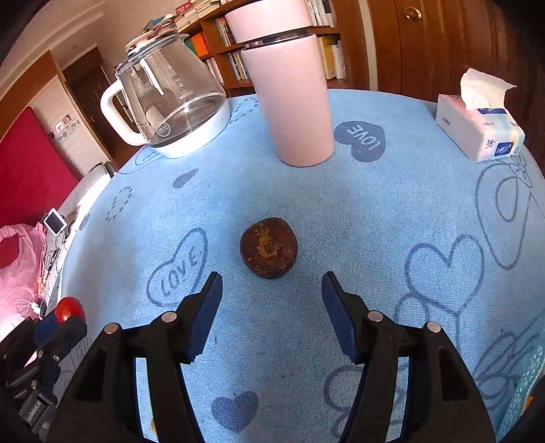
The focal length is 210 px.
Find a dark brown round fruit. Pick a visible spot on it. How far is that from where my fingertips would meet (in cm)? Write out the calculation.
Where the fingertips would meet: pixel (272, 281), depth ≈ 12.9 cm
Dark brown round fruit: pixel (269, 247), depth ≈ 13.9 cm
Forward = object depth − fingertip depth = 13.9 − 12.9 = 1.0 cm
Right of the fingertips ≈ -0.2 cm
Down from the fingertips ≈ -2.0 cm
Distance = √(forward² + right² + down²) = √(1.0² + (-0.2)² + (-2.0)²) = 2.2 cm
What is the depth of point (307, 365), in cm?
10.8
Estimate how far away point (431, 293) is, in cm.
10.5
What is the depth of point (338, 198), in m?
0.171
